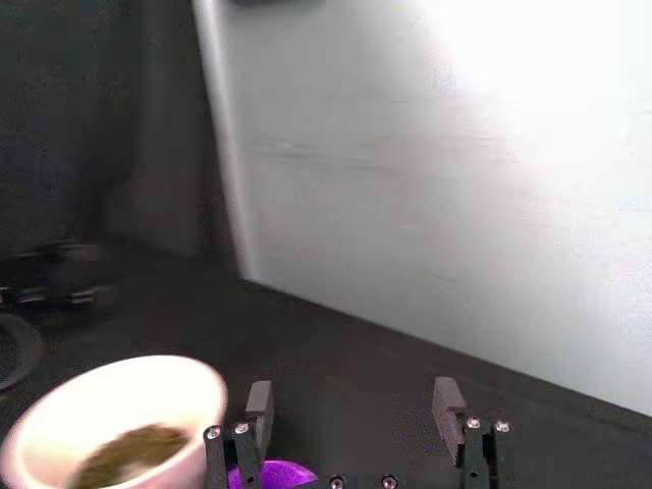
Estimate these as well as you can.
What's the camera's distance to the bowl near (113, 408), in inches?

approx. 12.9 in

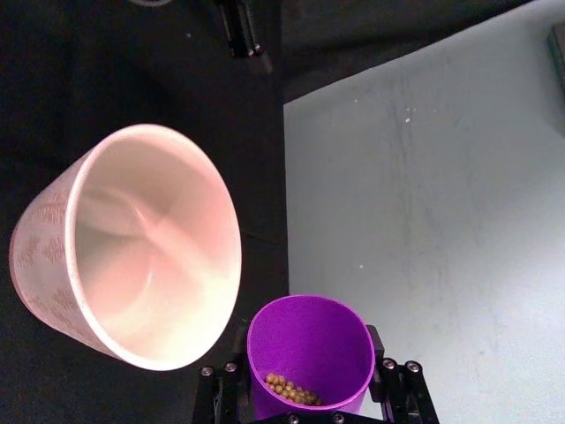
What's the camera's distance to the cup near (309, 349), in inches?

approx. 6.5 in

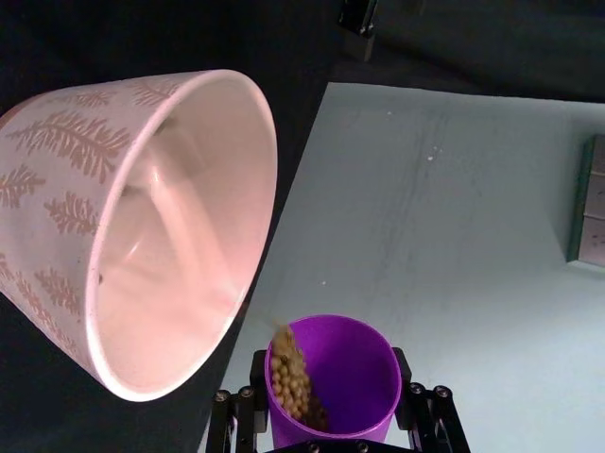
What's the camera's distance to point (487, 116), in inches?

approx. 31.5 in

